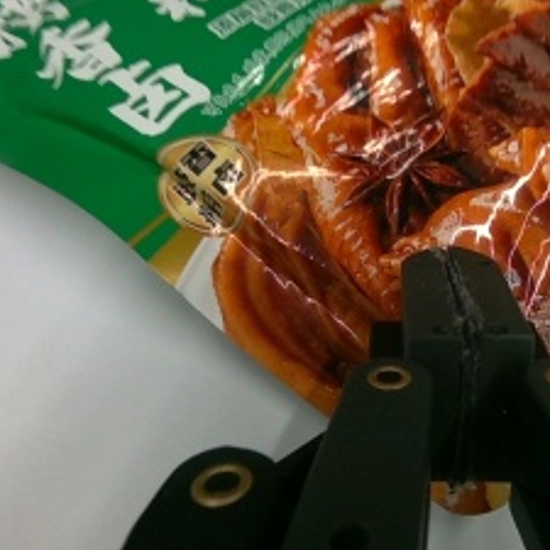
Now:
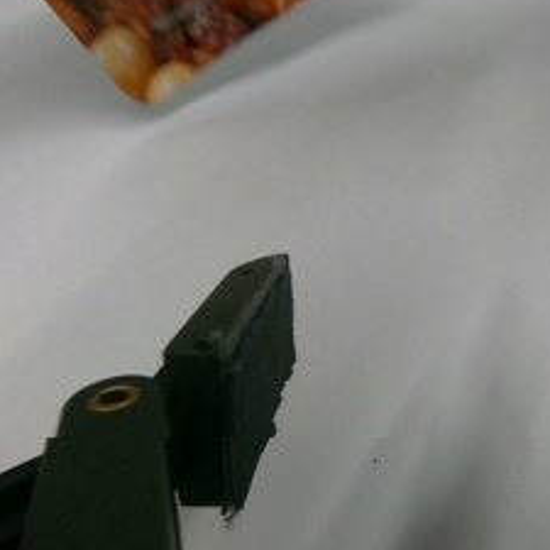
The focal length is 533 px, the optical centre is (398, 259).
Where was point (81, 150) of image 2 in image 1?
out of view
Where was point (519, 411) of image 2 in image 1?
out of view
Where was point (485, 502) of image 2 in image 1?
out of view
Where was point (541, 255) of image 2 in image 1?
out of view
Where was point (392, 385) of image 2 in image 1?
out of view
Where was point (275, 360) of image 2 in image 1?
on the gripper
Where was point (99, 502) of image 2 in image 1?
on the gripper
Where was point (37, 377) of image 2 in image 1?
out of view
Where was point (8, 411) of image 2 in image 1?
out of view
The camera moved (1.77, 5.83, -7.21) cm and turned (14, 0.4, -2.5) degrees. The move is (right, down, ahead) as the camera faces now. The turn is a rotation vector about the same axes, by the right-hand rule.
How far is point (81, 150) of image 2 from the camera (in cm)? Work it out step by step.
In image 1: out of view, so can't triangulate
Depth ≈ 20.9 cm
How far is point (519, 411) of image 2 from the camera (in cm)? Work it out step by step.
In image 1: out of view, so can't triangulate
Depth ≈ 14.8 cm
